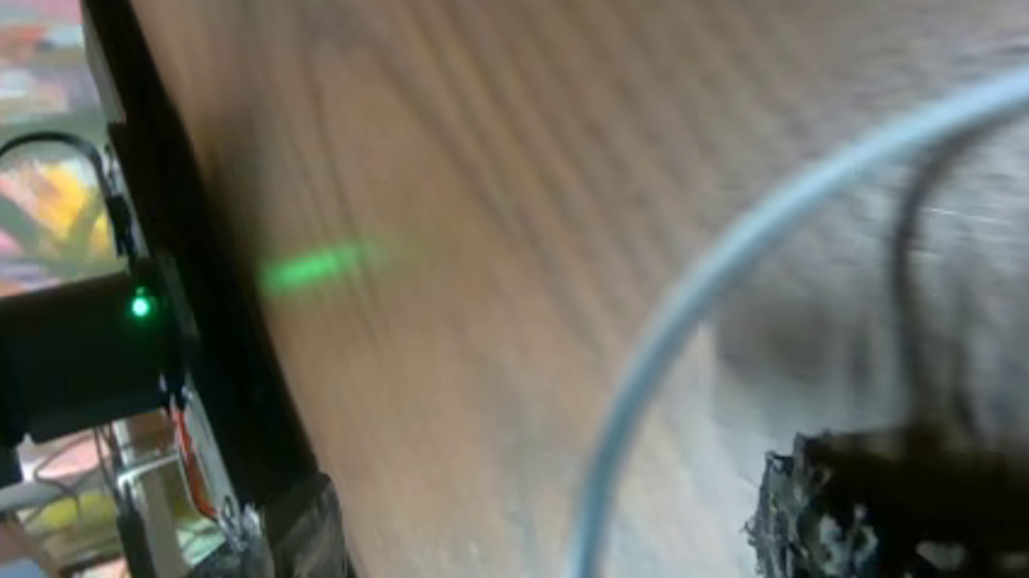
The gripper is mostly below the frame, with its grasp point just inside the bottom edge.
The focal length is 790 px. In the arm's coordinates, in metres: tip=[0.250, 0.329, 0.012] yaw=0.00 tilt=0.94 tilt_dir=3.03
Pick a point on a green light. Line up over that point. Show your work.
Green light: pixel (139, 307)
Spot straight below the gripper: (692, 476)
Offset right in the image ≈ -0.274 m
Offset up in the image ≈ -0.060 m (as if seen from straight overhead; perspective puts the point's pixel above the landing spot)
Image right, in the arm's axes = (cos(yaw), sin(yaw)) = (cos(0.00), sin(0.00)) = (1.000, 0.000)
Image up, in the arm's axes = (-sin(yaw), cos(yaw)) = (0.000, 1.000)
Move = offset right · image right + offset up · image up = -0.274 · (1.000, 0.000) + (-0.060) · (0.000, 1.000) = (-0.274, -0.060) m
Target = tip + move = (0.250, 0.329) + (-0.274, -0.060) = (-0.024, 0.269) m
Length of the move = √((-0.274)² + (-0.060)²) = 0.280 m
Lined up already (within 0.02 m)? 0.280 ≥ 0.02, so no
